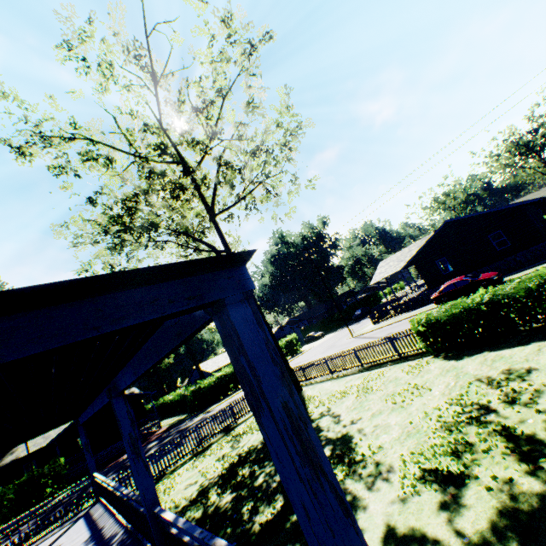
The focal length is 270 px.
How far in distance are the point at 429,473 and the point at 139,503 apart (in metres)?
6.01

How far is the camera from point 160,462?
14727 millimetres

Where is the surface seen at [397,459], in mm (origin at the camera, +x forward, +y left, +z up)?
(6562, -2984, -4481)

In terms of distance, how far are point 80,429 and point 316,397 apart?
11.3m

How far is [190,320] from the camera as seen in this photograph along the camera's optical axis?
2.54 metres

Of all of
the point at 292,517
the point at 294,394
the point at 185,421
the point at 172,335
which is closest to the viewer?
the point at 294,394

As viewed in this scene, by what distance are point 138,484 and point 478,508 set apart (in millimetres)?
5805

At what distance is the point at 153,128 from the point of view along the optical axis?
54.2 feet

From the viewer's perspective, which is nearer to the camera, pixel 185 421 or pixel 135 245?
pixel 135 245

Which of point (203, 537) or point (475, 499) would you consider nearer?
point (203, 537)

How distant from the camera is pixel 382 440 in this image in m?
7.66

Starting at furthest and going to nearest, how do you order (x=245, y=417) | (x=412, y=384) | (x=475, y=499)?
(x=245, y=417)
(x=412, y=384)
(x=475, y=499)

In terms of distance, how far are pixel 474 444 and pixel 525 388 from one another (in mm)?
2353

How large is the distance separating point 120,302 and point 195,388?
117ft

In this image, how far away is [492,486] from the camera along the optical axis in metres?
4.65

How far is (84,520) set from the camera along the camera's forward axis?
989cm

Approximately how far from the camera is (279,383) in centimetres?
181

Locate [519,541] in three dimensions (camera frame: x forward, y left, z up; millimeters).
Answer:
(3682, -3319, -3618)

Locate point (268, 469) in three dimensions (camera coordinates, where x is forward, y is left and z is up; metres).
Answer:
(9.30, 0.16, -6.70)

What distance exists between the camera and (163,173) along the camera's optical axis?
16.3 m

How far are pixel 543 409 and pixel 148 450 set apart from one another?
27.1 m

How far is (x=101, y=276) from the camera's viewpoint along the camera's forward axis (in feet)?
4.47

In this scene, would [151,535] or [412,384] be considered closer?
[151,535]
